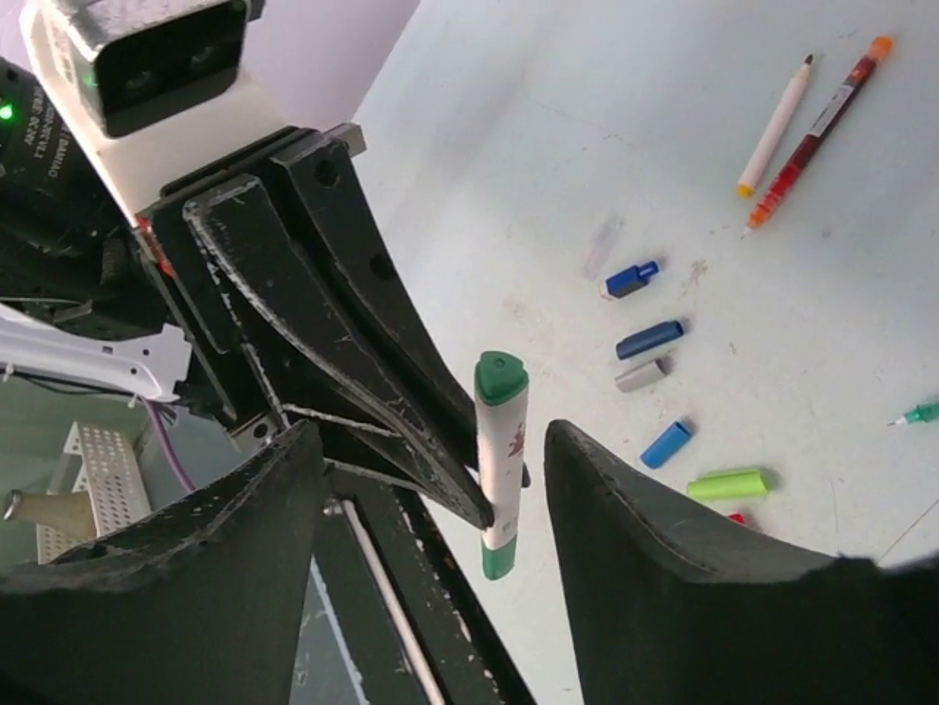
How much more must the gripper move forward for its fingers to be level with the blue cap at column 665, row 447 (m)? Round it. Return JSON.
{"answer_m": 0.11}

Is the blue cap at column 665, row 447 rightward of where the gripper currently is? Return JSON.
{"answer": true}

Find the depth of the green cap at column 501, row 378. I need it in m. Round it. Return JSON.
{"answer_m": 0.14}

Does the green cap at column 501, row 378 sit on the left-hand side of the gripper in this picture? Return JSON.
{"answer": false}

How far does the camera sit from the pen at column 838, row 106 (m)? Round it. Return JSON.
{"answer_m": 0.34}

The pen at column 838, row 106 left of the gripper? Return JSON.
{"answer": false}

